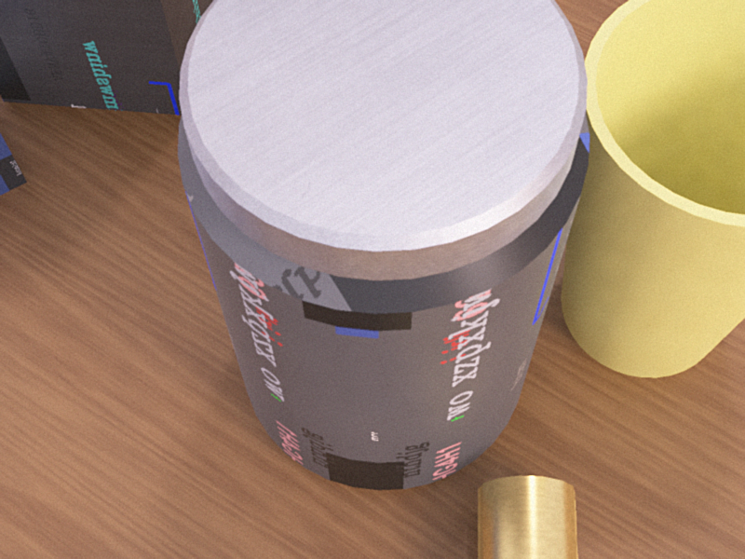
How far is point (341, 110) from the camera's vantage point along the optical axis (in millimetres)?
196

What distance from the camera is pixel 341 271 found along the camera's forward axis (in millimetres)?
192

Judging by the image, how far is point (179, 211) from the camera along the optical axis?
1.154 ft

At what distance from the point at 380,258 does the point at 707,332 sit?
13.4cm

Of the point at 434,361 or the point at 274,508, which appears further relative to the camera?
the point at 274,508

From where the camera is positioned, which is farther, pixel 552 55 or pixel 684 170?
pixel 684 170

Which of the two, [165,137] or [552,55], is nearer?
[552,55]

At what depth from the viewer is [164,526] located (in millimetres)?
301

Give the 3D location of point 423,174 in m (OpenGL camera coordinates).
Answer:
(0.009, 0.019, -0.189)

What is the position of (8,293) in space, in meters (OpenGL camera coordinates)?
(-0.118, -0.004, -0.338)

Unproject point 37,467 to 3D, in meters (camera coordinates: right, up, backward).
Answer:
(-0.100, -0.056, -0.309)

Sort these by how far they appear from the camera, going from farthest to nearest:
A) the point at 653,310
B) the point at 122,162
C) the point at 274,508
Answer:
the point at 122,162
the point at 274,508
the point at 653,310

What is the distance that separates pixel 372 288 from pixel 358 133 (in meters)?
0.029

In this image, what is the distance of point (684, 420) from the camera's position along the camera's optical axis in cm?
31.4

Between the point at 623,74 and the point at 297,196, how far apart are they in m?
0.120

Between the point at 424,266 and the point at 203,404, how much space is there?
0.484 feet

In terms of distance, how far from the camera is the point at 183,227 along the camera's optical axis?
0.349 metres

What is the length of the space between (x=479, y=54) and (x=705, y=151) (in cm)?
12.5

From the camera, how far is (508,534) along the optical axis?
27.4 centimetres

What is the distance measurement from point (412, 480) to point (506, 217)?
4.98 inches

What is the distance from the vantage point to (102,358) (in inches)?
12.84

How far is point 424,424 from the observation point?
0.255 m

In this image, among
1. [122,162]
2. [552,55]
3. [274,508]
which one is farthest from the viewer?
[122,162]
